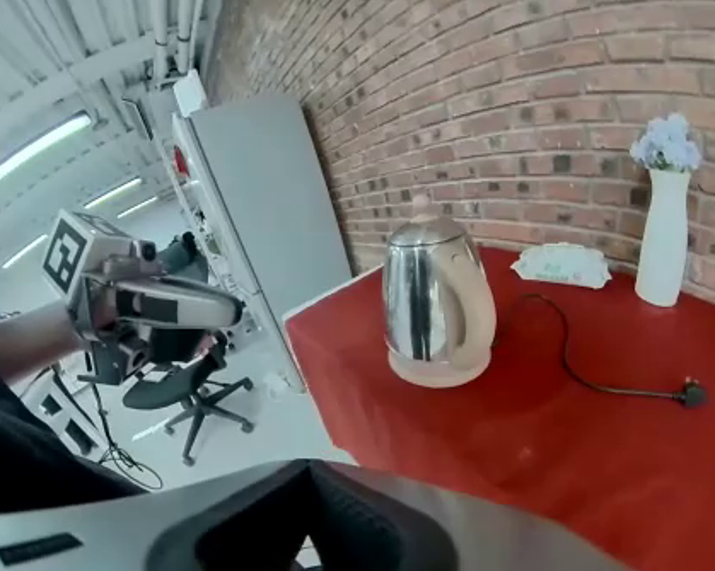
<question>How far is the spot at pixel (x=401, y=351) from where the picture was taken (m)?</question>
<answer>0.36 metres</answer>
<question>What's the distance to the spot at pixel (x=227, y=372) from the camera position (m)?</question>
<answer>1.74 metres</answer>
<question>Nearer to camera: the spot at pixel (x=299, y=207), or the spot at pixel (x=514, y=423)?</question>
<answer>The spot at pixel (x=514, y=423)</answer>
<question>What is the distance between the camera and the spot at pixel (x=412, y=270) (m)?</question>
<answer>0.32 metres</answer>
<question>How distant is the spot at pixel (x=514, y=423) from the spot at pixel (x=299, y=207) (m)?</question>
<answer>1.19 metres</answer>
